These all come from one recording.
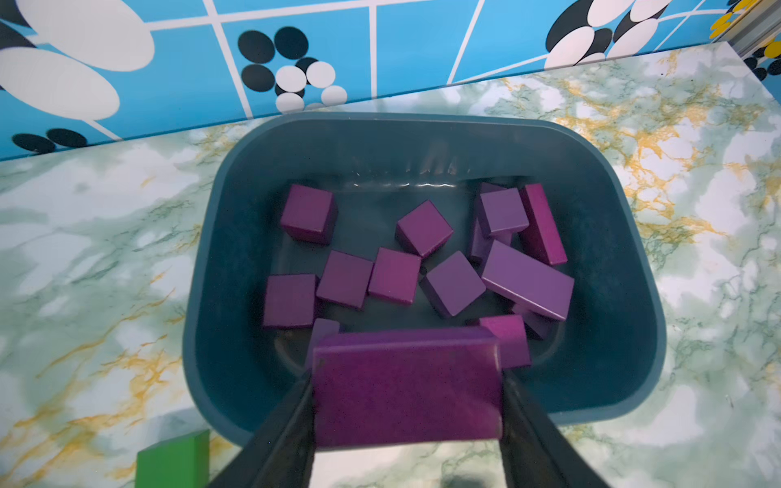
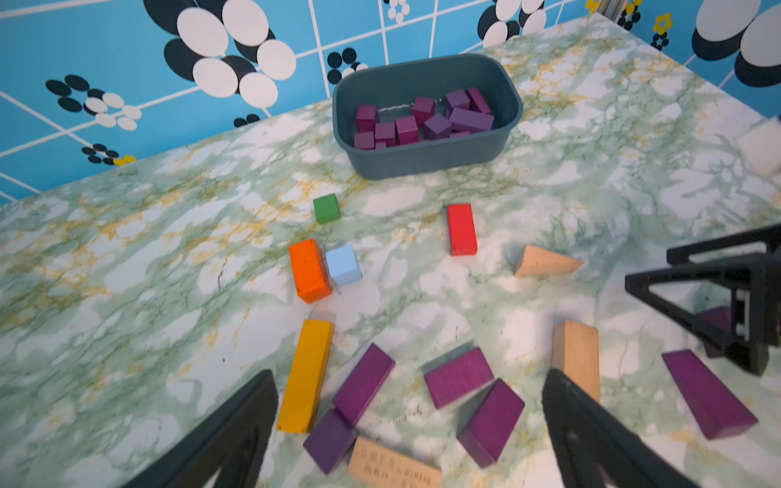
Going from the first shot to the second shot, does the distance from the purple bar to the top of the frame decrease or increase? increase
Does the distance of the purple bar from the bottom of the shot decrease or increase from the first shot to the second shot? decrease
